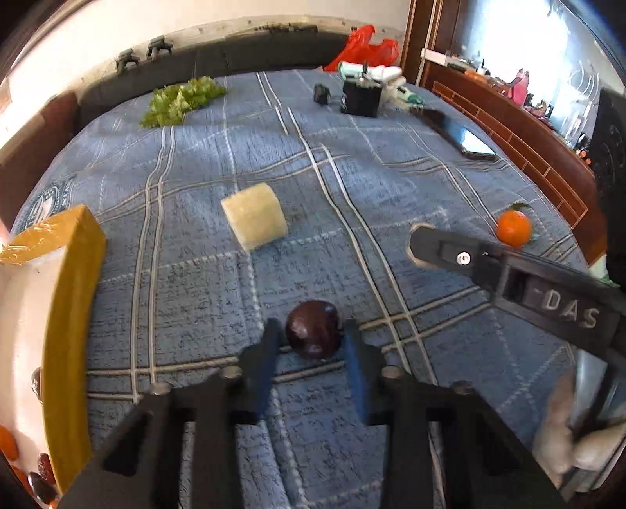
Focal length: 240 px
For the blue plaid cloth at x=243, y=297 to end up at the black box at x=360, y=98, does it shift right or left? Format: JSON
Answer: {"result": "right"}
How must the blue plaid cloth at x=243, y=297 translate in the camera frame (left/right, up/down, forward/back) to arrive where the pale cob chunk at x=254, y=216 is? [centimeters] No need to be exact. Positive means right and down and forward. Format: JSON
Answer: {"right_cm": 1, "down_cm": -5, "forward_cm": 0}
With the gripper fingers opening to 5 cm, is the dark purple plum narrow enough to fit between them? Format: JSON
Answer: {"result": true}
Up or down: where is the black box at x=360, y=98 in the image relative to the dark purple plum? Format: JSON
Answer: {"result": "up"}
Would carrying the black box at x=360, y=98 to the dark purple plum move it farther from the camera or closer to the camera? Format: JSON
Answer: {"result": "closer"}
